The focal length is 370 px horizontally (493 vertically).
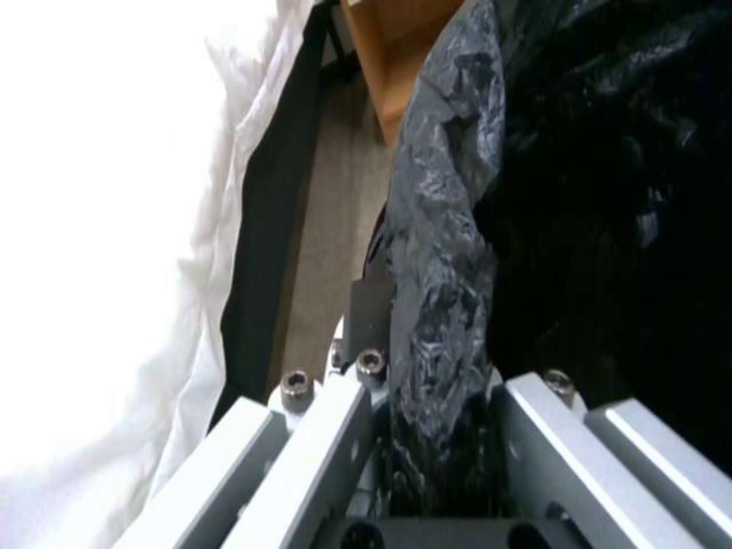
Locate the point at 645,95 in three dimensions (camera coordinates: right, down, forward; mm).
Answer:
(115, -55, 150)

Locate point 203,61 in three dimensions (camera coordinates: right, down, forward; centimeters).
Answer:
(-15.8, -15.9, 36.7)

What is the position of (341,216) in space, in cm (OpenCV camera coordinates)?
(-5.3, -10.7, 90.8)

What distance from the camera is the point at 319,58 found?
892 mm

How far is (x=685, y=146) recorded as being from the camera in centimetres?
15.6

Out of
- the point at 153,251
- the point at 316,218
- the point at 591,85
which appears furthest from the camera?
the point at 316,218

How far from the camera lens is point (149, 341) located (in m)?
0.247

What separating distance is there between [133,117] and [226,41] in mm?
164

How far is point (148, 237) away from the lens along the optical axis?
263 millimetres

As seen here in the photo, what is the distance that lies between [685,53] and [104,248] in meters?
0.306

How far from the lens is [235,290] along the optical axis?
450mm

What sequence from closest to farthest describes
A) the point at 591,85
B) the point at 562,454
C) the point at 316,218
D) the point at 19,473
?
the point at 562,454, the point at 591,85, the point at 19,473, the point at 316,218

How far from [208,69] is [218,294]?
0.560 feet

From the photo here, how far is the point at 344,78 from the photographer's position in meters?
1.247

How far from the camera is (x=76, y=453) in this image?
202mm

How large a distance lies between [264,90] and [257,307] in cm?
21.2

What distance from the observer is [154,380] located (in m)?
0.250

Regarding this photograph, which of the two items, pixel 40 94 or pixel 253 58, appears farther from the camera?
pixel 253 58

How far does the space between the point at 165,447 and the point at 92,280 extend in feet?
0.324

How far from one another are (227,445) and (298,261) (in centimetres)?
82.2

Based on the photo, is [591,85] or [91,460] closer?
[591,85]

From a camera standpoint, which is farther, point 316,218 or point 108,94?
point 316,218

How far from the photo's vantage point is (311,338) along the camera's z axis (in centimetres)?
75.9
